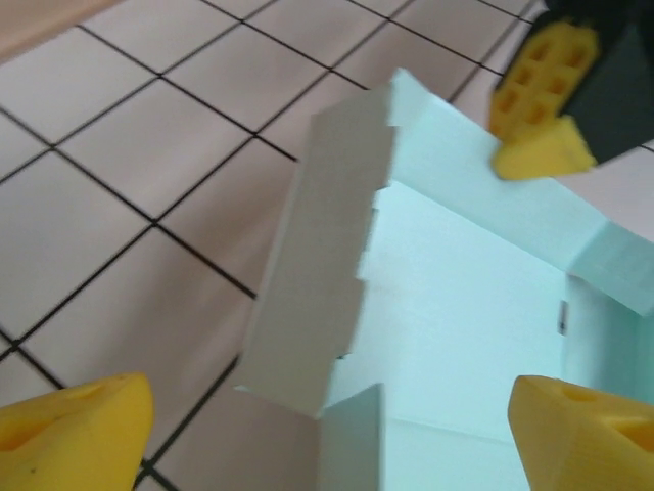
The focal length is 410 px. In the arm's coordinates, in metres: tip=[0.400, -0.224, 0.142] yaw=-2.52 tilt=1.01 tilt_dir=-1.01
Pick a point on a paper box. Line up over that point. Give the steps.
Paper box: pixel (455, 281)
Where the gripper would land: (306, 448)
Error right in the image ≈ 0.070 m
Error up in the image ≈ 0.070 m
Image right, in the arm's axes = (cos(yaw), sin(yaw)) = (cos(-2.52), sin(-2.52)) = (-0.813, -0.582)
Image up, in the arm's axes = (-sin(yaw), cos(yaw)) = (0.582, -0.813)
Move = error right × image right + error up × image up = 0.070 × (-0.813, -0.582) + 0.070 × (0.582, -0.813) = (-0.016, -0.098) m
Target = tip + move = (0.400, -0.224) + (-0.016, -0.098) = (0.384, -0.322) m
Distance to move = √((-0.016)² + (-0.098)²) = 0.099 m
Lined up already (within 0.02 m)? 0.099 ≥ 0.02, so no
